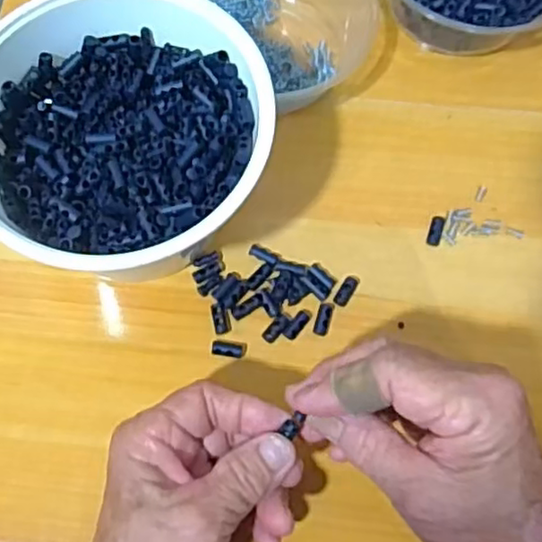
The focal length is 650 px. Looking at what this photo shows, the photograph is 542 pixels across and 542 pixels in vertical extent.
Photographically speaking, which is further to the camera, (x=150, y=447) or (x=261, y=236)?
(x=261, y=236)

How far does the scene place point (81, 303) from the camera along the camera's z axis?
0.408 metres

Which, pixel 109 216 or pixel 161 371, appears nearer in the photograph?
pixel 109 216

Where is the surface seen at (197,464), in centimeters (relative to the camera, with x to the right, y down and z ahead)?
(-3.8, 9.4, 34.4)

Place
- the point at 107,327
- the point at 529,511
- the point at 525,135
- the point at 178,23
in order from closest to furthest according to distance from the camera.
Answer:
the point at 529,511, the point at 178,23, the point at 107,327, the point at 525,135

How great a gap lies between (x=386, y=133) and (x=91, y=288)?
22.7 centimetres

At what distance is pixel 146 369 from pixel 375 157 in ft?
0.682

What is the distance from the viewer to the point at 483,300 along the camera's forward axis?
428 millimetres

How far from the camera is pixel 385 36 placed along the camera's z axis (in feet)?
1.577

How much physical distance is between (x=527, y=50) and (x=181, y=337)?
1.063 feet

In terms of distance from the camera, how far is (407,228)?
0.435m

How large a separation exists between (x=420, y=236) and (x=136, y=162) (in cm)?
19.0

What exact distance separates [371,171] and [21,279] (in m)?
0.243

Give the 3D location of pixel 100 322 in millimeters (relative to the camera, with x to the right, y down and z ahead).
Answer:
(-106, 31, 404)

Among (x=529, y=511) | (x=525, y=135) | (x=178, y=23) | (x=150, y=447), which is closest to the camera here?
(x=529, y=511)

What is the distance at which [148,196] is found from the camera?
351 mm

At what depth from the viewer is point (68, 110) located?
1.230 ft

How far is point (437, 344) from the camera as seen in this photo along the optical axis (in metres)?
0.417

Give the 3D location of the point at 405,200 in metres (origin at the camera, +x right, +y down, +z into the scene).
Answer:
(0.087, -0.049, 0.442)

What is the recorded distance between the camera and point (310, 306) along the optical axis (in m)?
0.414

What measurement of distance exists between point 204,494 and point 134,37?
254 mm

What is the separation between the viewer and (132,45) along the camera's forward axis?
377 millimetres
